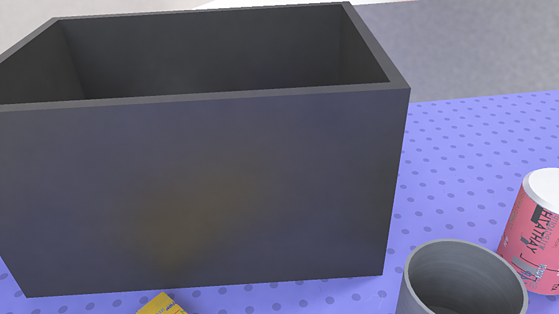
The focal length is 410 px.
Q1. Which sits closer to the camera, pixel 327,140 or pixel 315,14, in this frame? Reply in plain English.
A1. Should be pixel 327,140.

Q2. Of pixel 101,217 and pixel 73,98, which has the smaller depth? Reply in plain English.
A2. Pixel 101,217 is closer.

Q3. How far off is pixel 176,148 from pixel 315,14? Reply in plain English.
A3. That's roughly 28.8cm.

